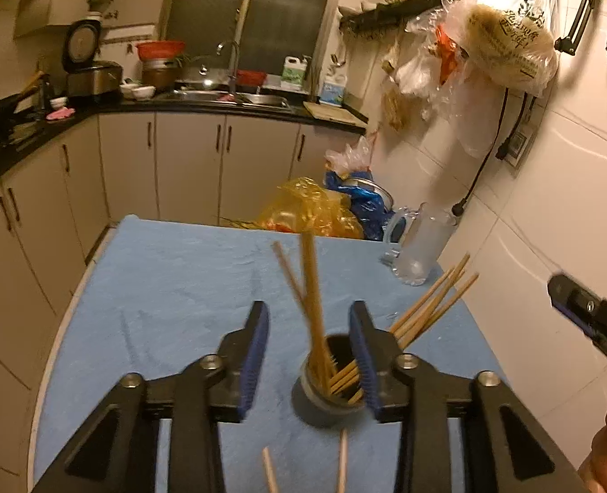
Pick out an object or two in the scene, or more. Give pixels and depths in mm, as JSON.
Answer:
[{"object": "blue tablecloth", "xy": [168, 289], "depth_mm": 388}]

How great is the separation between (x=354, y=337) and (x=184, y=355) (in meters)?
0.29

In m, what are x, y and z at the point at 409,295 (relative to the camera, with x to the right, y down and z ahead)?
(0.204, 0.094, 0.500)

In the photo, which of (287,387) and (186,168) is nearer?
(287,387)

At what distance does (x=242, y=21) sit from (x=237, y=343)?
198.6 cm

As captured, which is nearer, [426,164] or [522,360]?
[522,360]

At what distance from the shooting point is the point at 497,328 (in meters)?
0.53

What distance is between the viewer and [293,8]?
4.386 ft

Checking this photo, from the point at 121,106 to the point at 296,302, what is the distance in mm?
1345

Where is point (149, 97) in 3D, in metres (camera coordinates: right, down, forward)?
(-0.800, -0.759, 1.112)

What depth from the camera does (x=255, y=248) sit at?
1.681ft

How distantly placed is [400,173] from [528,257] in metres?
0.65

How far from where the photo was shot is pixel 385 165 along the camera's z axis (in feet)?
3.71

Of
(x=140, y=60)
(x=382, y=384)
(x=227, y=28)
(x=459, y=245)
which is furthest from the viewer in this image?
(x=227, y=28)

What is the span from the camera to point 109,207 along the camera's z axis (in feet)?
4.50

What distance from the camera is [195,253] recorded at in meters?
0.46

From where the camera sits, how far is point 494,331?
1.766ft

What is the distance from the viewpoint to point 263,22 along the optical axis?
1.37m
